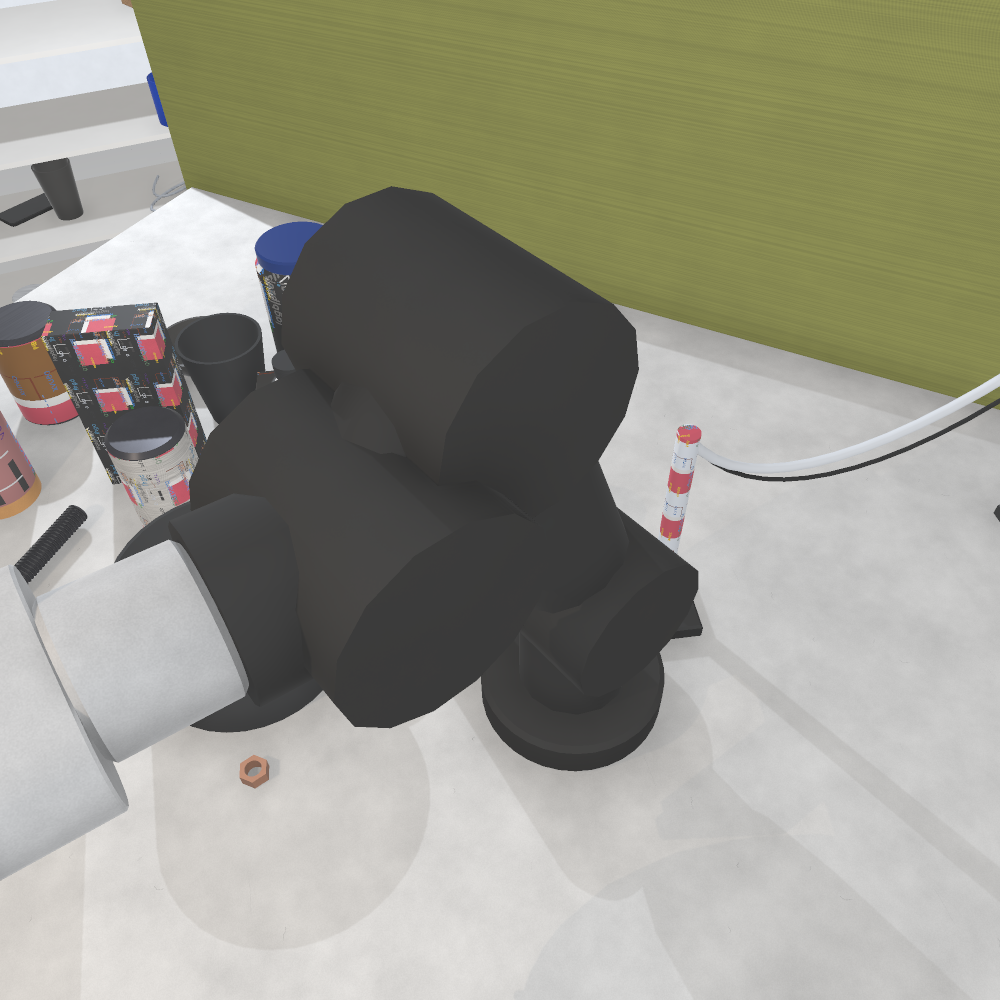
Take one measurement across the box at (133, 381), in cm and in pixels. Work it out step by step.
Actual size ~ 9.8 cm
Endpoints: (73, 402), (179, 365)
Size in pixels = sqrt((179 - 73)**2 + (402 - 365)**2) = 112 px
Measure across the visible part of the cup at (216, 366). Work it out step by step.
Actual size ~ 7.8 cm
Endpoints: (192, 380), (262, 341)
Size in pixels = sqrt((262 - 192)**2 + (380 - 341)**2) = 80 px
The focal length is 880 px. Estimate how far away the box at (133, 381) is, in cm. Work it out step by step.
Distance = focal length * actual size / size in pixels = 880 * 9.8 / 112 = 77.0 cm
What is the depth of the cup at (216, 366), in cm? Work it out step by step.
Distance = focal length * actual size / size in pixels = 880 * 7.8 / 80 = 85.8 cm
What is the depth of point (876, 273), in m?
0.879
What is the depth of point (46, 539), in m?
0.783
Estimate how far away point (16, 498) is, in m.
0.827
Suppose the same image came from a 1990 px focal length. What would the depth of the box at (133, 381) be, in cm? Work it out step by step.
Distance = focal length * actual size / size in pixels = 1990 * 9.8 / 112 = 174.1 cm
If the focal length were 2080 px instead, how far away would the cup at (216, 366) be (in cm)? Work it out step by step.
Distance = focal length * actual size / size in pixels = 2080 * 7.8 / 80 = 202.8 cm
